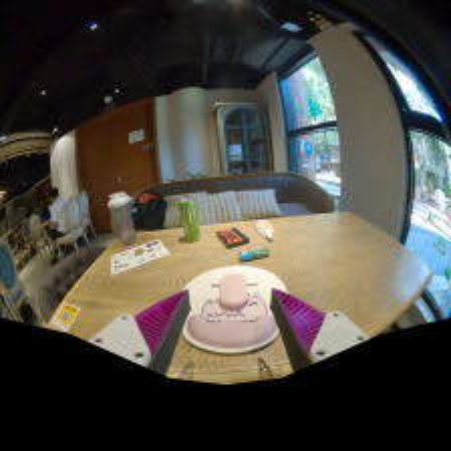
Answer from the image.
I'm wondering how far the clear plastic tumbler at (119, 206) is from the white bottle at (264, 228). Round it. About 55 cm
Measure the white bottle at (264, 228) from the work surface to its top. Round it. About 2 cm
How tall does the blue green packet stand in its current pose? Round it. About 2 cm
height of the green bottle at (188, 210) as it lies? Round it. About 15 cm
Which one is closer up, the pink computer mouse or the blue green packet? The pink computer mouse
